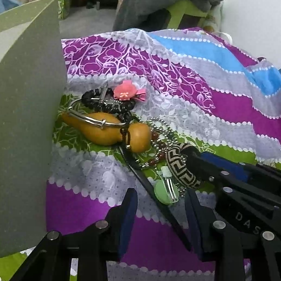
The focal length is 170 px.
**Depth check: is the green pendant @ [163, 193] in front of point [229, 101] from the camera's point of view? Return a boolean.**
True

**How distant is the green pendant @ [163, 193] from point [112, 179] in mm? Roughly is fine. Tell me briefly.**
About 48 millimeters apart.

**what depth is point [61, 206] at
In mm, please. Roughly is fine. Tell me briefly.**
126 millimeters.

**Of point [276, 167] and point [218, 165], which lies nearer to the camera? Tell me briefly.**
Point [218, 165] is closest.

